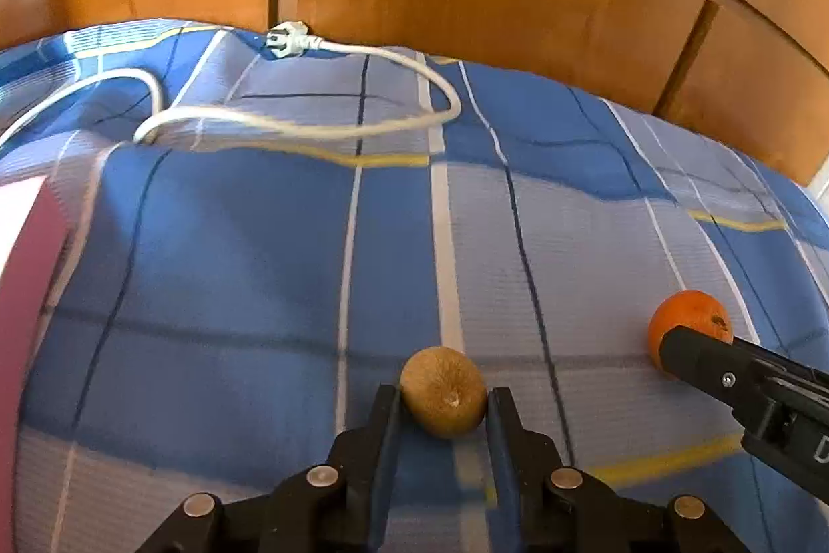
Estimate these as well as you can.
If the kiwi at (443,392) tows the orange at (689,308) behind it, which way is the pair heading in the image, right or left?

Left

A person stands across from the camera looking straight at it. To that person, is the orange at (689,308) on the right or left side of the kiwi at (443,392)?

Left

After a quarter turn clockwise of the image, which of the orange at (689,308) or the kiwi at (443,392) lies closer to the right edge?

The orange

